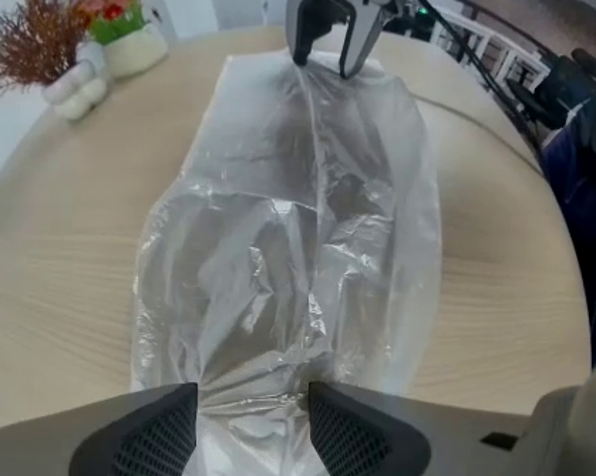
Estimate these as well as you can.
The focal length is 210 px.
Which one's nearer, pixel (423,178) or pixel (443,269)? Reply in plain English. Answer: When pixel (423,178) and pixel (443,269) are compared by distance to the camera, the closer is pixel (443,269).
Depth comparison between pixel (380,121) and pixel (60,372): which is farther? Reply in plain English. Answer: From the camera's viewpoint, the farther of pixel (380,121) and pixel (60,372) is pixel (380,121).
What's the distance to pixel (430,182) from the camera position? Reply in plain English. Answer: The range from the camera to pixel (430,182) is 16.8 cm.
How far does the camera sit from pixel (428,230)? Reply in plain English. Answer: Judging by eye, pixel (428,230) is 14.7 cm from the camera.
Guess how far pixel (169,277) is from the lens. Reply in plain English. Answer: Along the camera's viewing axis, pixel (169,277) is 11.0 cm out.
